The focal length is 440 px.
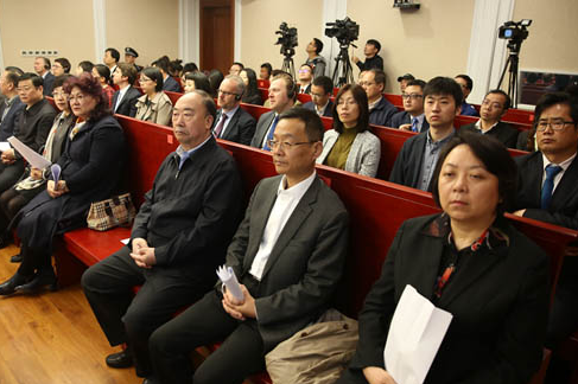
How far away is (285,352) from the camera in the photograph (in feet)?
4.36

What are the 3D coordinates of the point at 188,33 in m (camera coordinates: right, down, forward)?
(-2.25, -3.53, 9.83)

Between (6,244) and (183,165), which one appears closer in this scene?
(183,165)

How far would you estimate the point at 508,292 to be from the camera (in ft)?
3.50

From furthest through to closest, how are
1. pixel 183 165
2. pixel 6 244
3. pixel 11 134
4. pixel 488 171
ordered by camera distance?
pixel 11 134 > pixel 6 244 > pixel 183 165 > pixel 488 171

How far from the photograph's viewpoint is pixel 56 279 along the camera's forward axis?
8.37 feet

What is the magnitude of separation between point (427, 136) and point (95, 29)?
8156 millimetres

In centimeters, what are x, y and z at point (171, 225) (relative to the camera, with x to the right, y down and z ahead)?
(-51, 15, 189)

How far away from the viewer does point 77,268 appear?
2.63m

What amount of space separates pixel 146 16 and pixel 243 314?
9.11 meters

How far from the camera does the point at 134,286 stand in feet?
6.31

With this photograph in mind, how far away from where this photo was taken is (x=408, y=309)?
41.9 inches

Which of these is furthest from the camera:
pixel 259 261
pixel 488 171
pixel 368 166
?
pixel 368 166

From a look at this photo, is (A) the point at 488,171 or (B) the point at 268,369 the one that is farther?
(B) the point at 268,369

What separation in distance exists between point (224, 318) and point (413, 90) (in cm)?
244

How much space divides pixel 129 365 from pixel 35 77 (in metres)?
2.40

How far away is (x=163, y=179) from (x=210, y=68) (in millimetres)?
8389

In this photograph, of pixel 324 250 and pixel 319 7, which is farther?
pixel 319 7

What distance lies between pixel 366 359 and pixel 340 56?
5361 millimetres

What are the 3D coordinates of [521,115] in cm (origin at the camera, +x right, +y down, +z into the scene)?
(204, -67, 394)

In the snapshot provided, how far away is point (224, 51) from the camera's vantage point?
9379 mm

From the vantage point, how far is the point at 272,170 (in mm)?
1883

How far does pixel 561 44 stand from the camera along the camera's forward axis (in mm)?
5003
